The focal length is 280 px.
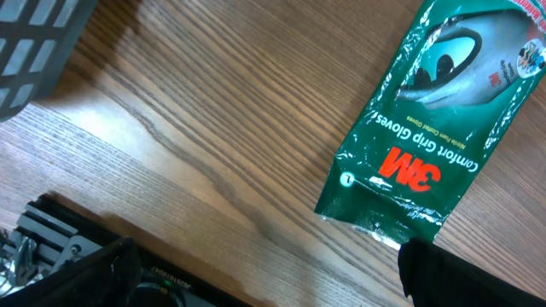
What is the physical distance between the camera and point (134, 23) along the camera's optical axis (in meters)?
0.232

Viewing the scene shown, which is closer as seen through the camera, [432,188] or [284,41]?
[284,41]

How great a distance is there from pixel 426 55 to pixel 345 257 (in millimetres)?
218

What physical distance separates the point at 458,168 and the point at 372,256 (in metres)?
0.129

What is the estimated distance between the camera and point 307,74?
9.77 inches

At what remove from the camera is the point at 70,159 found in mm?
266

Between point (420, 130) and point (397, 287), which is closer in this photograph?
point (420, 130)

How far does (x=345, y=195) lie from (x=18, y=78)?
10.54 inches

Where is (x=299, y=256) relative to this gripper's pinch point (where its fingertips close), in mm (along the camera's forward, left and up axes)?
(210, -29, -79)

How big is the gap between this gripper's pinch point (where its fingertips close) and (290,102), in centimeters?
18.0

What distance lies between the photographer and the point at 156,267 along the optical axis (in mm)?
275

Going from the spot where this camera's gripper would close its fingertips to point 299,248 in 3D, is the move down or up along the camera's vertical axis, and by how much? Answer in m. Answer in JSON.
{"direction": "down", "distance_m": 0.069}

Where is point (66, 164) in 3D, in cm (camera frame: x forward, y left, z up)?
(26.7, 20.1, -0.9)

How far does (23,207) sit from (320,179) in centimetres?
30.3

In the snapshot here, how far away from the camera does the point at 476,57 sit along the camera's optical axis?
23.1 cm

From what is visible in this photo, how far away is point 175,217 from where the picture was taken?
0.944ft

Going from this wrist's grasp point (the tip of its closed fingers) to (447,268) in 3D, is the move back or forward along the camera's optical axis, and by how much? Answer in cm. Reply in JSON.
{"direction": "back", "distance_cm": 2.1}

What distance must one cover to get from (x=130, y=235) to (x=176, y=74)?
6.97 inches

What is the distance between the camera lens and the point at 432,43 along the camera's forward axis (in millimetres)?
229

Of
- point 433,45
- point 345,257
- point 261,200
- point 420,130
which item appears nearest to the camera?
point 433,45

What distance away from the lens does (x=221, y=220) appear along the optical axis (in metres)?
0.290

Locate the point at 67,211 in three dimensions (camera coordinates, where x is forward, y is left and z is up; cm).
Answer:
(27.8, 20.9, -5.7)

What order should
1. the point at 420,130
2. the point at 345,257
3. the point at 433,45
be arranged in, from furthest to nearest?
1. the point at 345,257
2. the point at 420,130
3. the point at 433,45

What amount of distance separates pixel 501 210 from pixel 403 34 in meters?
0.219

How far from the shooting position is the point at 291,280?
12.43 inches

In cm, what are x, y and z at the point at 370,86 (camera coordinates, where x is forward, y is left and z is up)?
(25.3, -8.9, 6.2)

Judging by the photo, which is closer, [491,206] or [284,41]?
[284,41]
